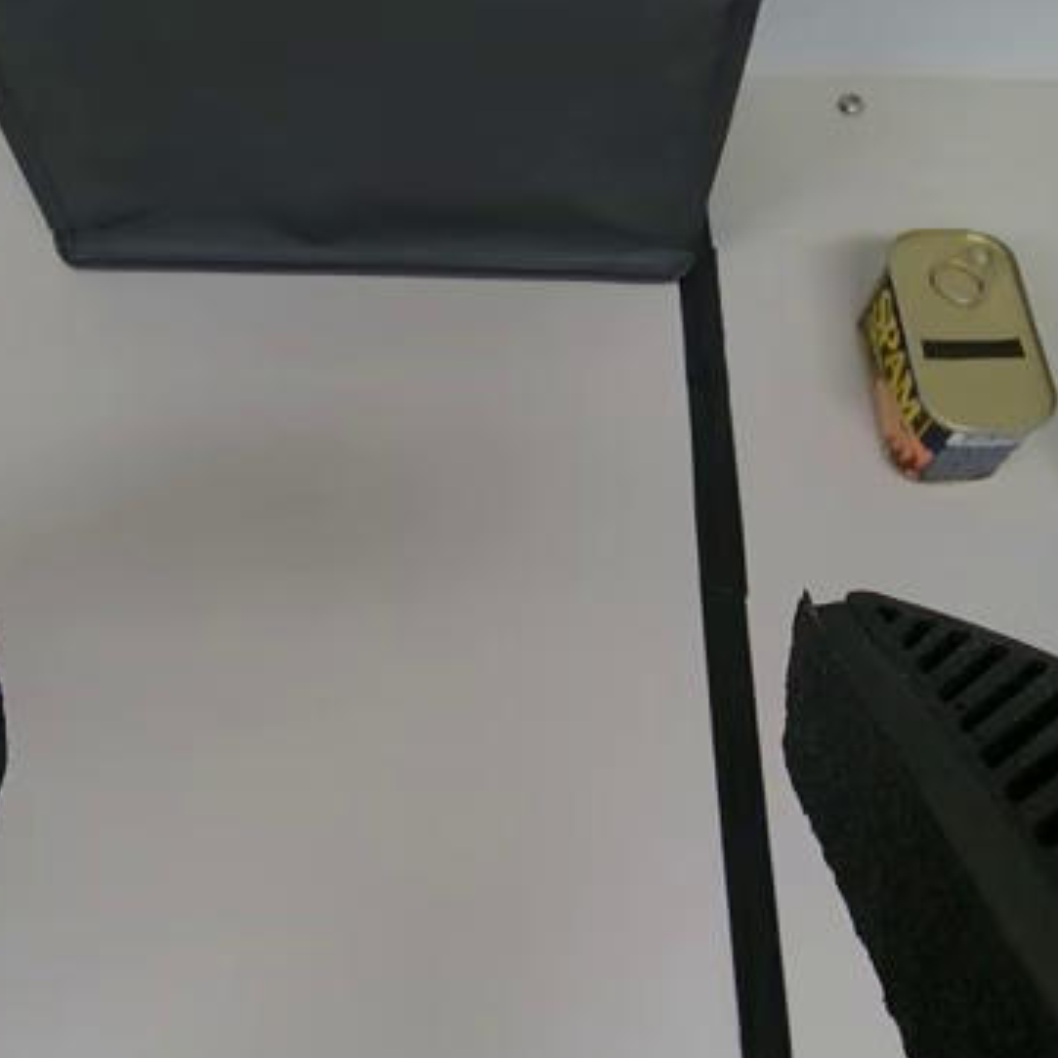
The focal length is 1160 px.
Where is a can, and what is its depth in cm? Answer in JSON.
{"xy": [959, 373], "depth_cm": 46.5}
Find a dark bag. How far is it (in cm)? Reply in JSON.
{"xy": [250, 60], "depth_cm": 43.8}
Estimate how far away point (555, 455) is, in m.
0.501
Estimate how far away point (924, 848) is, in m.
0.083
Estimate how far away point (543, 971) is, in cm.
41.1
